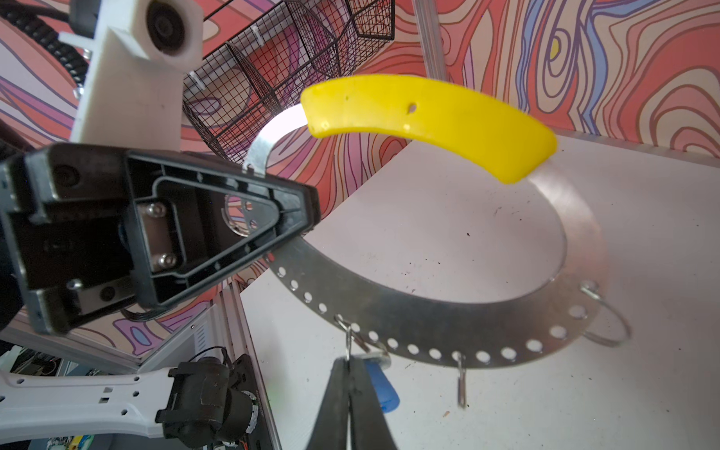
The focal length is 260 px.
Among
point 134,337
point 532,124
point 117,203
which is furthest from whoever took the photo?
point 134,337

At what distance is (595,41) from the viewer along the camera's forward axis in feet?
1.463

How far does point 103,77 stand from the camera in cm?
10.9

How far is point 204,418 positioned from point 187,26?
38.2 cm

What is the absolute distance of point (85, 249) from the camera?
10.5 centimetres

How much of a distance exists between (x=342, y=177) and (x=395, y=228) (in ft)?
0.771

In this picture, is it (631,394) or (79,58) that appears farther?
(631,394)

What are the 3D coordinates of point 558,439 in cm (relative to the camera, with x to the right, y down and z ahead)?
(20.7, 21.0, 28.9)

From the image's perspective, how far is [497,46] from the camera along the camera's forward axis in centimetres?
57.0

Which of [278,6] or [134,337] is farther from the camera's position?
[134,337]

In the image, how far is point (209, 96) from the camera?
45.6 cm

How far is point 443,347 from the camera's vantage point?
98mm

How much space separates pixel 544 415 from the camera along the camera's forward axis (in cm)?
30.3

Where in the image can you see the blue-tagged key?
(385, 389)

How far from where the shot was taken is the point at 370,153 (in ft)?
2.390

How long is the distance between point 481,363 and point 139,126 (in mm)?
182

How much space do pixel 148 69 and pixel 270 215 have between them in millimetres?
94

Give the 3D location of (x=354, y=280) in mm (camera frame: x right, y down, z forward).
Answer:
(-3, 21, 105)
